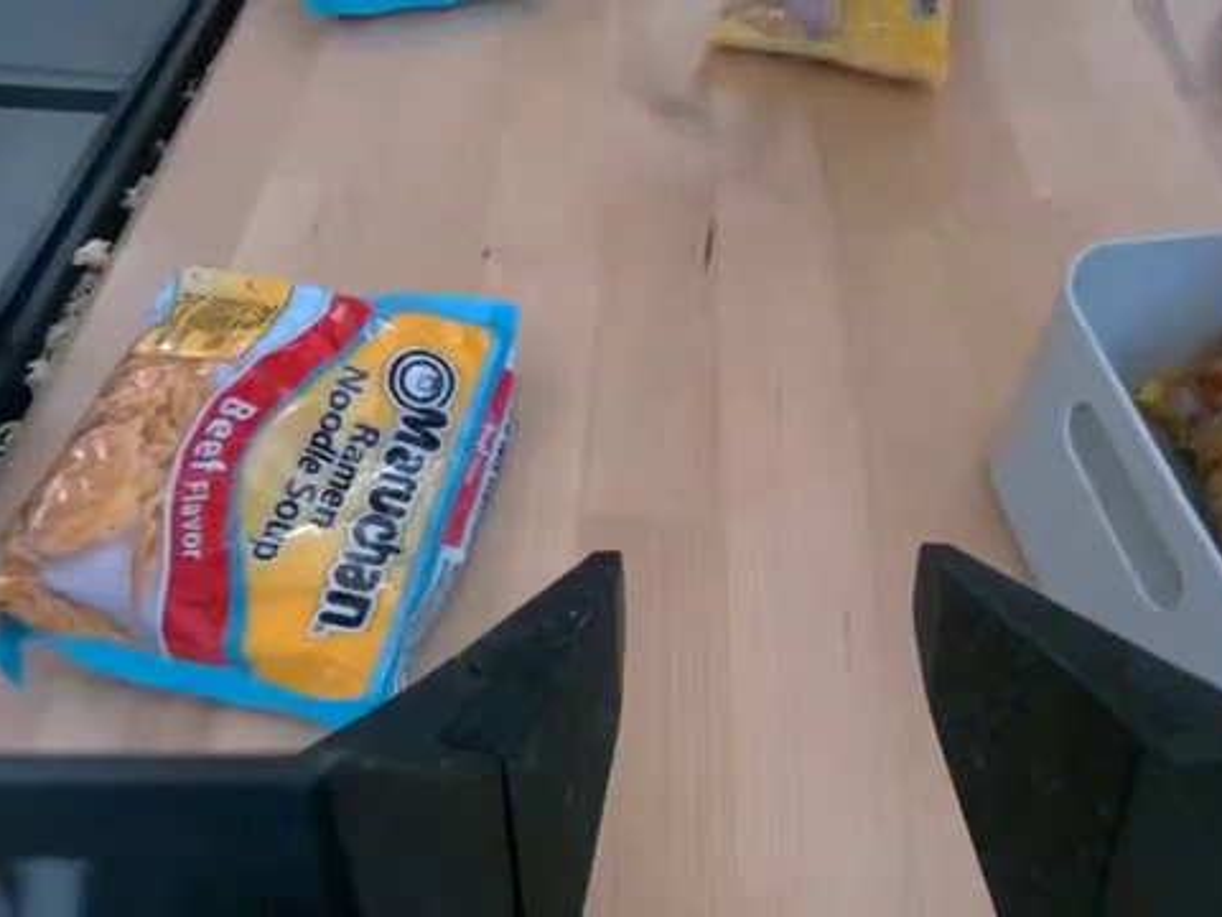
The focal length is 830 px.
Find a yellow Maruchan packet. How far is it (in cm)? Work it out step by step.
Location: (884, 36)
Edge pixels: (714, 42), (945, 42)
Apparent span = 945 − 714 = 231 px
True span ≈ 11.6 cm
Depth = focal length × true span / apparent span = 830 × 11.6 / 231 = 41.7 cm
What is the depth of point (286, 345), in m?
0.26
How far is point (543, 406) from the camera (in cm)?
29.0
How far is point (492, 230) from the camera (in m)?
0.34
